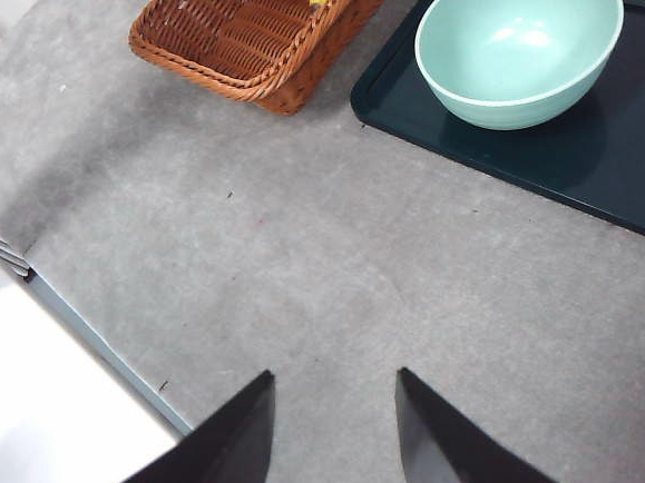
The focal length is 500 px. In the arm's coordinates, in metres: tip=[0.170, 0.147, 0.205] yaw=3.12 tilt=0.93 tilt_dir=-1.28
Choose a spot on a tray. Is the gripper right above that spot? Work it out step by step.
Tray: at (605, 160)
Where the gripper would land: (461, 471)
Error right in the picture ≈ 0.108 m
Error up in the picture ≈ 0.174 m
Picture right, in the arm's axes = (cos(yaw), sin(yaw)) = (cos(3.12), sin(3.12)) = (-1.000, 0.022)
Picture up, in the arm's axes = (-sin(yaw), cos(yaw)) = (-0.022, -1.000)
Move = error right × picture right + error up × picture up = 0.108 × (-1.000, 0.022) + 0.174 × (-0.022, -1.000) = (-0.112, -0.172) m
New position = tip + move = (0.170, 0.147) + (-0.112, -0.172) = (0.058, -0.025) m
Distance to move = √((-0.112)² + (-0.172)²) = 0.205 m
Lined up (within 0.02 m)? 0.205 ≥ 0.02, so no
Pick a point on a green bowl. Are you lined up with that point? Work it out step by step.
Green bowl: at (508, 63)
Where the gripper would land: (461, 471)
Error right in the picture ≈ 0.066 m
Error up in the picture ≈ 0.270 m
Picture right, in the arm's axes = (cos(yaw), sin(yaw)) = (cos(3.12), sin(3.12)) = (-1.000, 0.022)
Picture up, in the arm's axes = (-sin(yaw), cos(yaw)) = (-0.022, -1.000)
Move = error right × picture right + error up × picture up = 0.066 × (-1.000, 0.022) + 0.270 × (-0.022, -1.000) = (-0.072, -0.269) m
New position = tip + move = (0.170, 0.147) + (-0.072, -0.269) = (0.098, -0.122) m
Distance to move = √((-0.072)² + (-0.269)²) = 0.278 m
Lined up (within 0.02 m)? 0.278 ≥ 0.02, so no
